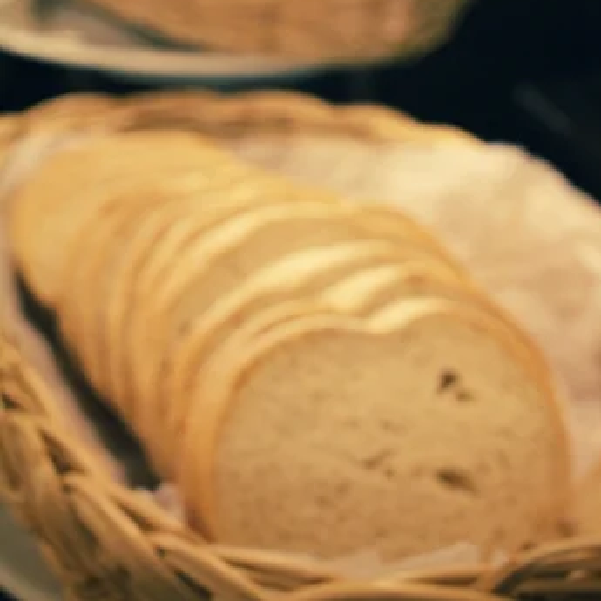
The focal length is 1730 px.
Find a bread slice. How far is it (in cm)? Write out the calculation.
Position in the image: (378, 439)
Opposite edges: (190, 439), (563, 436)
Size in the image = sqrt((563 - 190)^2 + (439 - 436)^2) = 373 px
Physical size ≈ 10.9 cm
Depth = focal length * physical size / size in the image = 1730 * 10.9 / 373 = 50.6 cm
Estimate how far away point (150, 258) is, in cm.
57.9
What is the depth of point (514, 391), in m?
0.53
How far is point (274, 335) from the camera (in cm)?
51.0
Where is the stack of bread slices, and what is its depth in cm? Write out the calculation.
Position in the image: (290, 351)
Opposite edges: (18, 183), (561, 518)
Size in the image = sqrt((561 - 18)^2 + (518 - 183)^2) = 638 px
Physical size ≈ 19.3 cm
Depth = focal length * physical size / size in the image = 1730 * 19.3 / 638 = 52.3 cm
